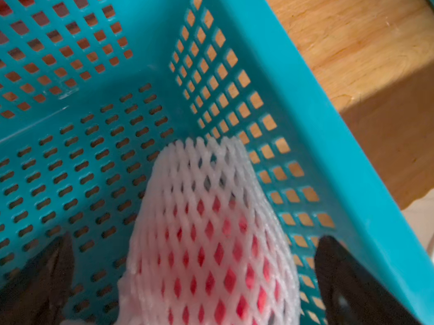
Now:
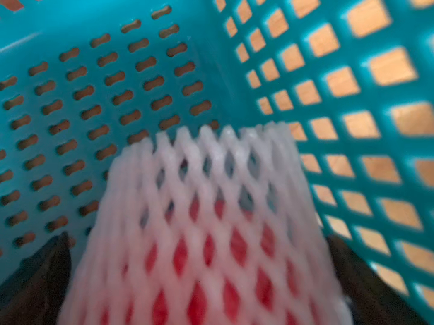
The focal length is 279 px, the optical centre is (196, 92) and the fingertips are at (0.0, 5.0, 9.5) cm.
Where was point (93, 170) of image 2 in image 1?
[105, 192]
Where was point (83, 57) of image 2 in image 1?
[96, 119]
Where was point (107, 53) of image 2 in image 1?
[111, 116]
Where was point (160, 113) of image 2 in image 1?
[147, 151]
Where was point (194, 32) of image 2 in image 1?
[165, 99]
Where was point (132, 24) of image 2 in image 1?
[126, 96]
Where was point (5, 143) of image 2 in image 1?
[44, 180]
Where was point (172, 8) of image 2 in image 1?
[151, 84]
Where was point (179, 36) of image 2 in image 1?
[157, 101]
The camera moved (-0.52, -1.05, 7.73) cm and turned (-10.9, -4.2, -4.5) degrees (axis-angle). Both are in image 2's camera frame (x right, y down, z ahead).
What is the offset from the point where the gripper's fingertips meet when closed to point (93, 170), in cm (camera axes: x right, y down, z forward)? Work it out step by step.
Same point in image 1: (105, 192)
Lens distortion: small, but non-square pixels can throw off triangulation
Estimated depth ≈ 12.4 cm
Right of the camera ≈ -4.6 cm
Down from the camera ≈ 3.3 cm
Offset = (right, down, depth) − fingertips = (-4.6, 3.3, 12.4) − (0.0, 5.0, 9.5) = (-4.6, -1.7, 2.9) cm
Between the fingers? no
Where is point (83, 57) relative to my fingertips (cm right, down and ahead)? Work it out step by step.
Same point in image 1: (96, 119)
Lens distortion: small
With the camera's turn undone = (96, 119) rotated by (10.9, 4.2, 4.5) degrees = (119, 59)
Disparity in x = 119 − 83 = 36 px
Pixels from centre = 119 − 196 = -77 px
Depth = (focal length × move right − pixels from centre × move ahead) / disparity = (279 × (-0.52) − (-77) × 7.73) / 36 = (-145.08 − (-595.21)) / 36 = 450.13 / 36 = 12.5 cm
Right of the camera = (x − centre x) × depth / focal length = (83 − 196) × 12.5 / 279 = -5.1 cm
Down from the camera = (y − centre y) × depth / focal length = (57 − 92) × 12.5 / 279 = -1.6 cm
Offset = (right, down, depth) − fingertips = (-5.1, -1.6, 12.5) − (0.0, 5.0, 9.5) = (-5.1, -6.6, 3.0) cm
Between the fingers? no
